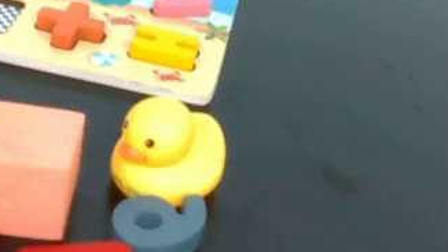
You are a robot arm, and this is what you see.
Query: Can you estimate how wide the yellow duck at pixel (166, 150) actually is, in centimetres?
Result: 4.4 centimetres or so.
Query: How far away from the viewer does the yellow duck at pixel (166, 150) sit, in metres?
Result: 0.311 metres.
